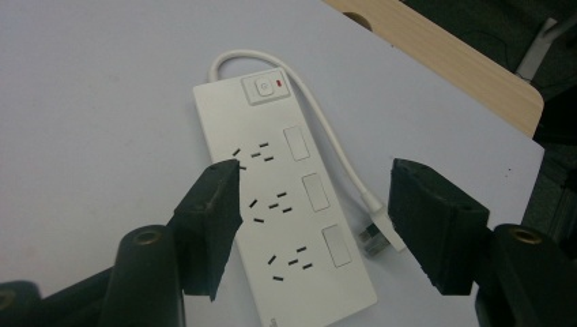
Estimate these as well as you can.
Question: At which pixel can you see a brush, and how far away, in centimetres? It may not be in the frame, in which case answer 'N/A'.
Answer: N/A

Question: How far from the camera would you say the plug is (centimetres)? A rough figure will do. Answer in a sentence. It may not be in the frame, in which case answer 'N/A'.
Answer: The camera sees the plug at a depth of 24 cm.

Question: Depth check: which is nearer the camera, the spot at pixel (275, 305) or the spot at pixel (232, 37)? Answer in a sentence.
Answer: Comparing how far the spot at pixel (275, 305) and the spot at pixel (232, 37) are from the camera, the nearer is the spot at pixel (275, 305).

